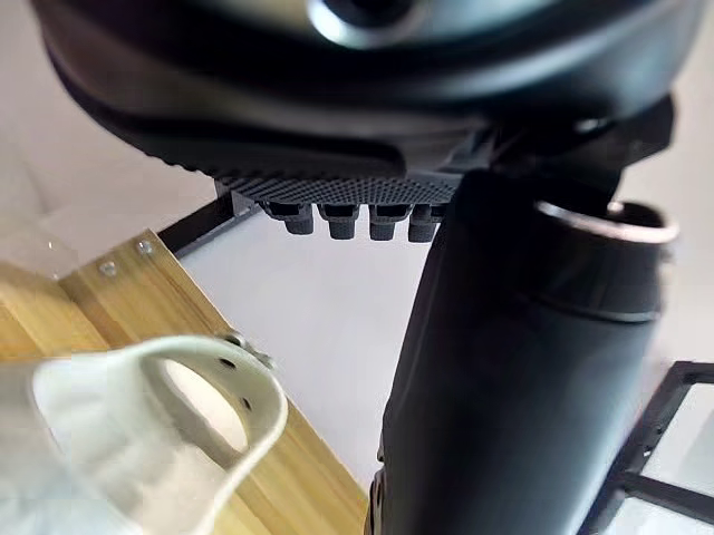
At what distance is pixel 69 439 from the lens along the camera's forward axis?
0.292 ft

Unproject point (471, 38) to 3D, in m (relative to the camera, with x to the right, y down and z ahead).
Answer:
(0.012, -0.030, 0.040)

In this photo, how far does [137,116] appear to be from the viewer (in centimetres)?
4.9

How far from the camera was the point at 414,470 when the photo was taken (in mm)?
62

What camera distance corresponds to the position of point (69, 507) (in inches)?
3.09

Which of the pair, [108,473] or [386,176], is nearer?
[386,176]

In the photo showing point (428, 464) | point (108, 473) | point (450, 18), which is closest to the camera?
point (450, 18)

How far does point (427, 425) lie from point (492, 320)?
23 mm

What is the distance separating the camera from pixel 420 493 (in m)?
0.06

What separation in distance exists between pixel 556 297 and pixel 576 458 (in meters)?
0.03

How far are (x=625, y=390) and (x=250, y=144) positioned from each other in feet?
0.23

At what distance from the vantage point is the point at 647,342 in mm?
50

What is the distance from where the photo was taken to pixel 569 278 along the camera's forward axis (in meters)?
0.05

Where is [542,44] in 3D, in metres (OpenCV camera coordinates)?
(0.021, -0.029, 0.040)

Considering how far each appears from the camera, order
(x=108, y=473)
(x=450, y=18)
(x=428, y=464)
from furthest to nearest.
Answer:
1. (x=108, y=473)
2. (x=428, y=464)
3. (x=450, y=18)

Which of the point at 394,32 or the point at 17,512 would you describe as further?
the point at 17,512

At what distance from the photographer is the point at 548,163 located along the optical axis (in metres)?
0.05

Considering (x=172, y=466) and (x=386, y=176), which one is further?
(x=172, y=466)

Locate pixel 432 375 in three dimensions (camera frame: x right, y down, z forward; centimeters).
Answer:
(1.1, 1.6, 5.8)

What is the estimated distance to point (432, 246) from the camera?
61 millimetres

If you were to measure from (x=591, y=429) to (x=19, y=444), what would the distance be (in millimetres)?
125

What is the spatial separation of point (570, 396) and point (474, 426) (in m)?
0.01

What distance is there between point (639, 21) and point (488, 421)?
0.06 metres
